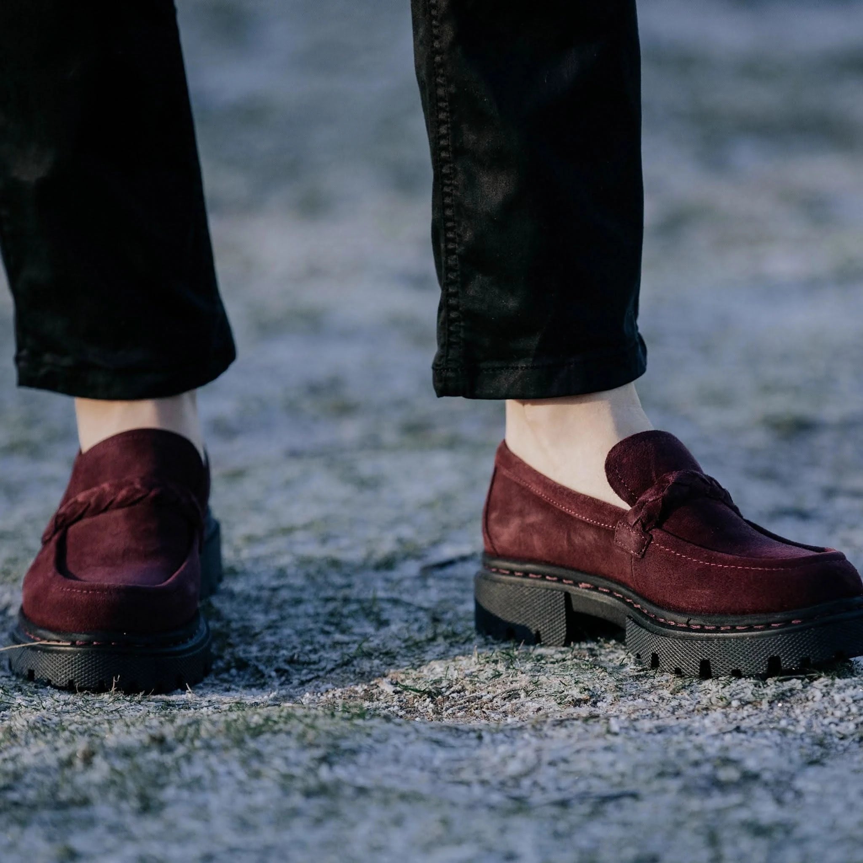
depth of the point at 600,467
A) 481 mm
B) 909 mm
B
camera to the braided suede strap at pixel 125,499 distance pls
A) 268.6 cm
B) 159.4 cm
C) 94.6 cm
C
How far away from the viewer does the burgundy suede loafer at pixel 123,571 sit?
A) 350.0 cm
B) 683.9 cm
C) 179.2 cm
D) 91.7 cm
D
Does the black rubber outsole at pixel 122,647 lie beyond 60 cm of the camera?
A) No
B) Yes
B
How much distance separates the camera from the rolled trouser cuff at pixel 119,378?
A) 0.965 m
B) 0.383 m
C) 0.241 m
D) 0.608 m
A
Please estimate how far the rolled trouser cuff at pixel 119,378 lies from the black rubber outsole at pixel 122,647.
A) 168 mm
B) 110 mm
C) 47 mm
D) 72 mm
A
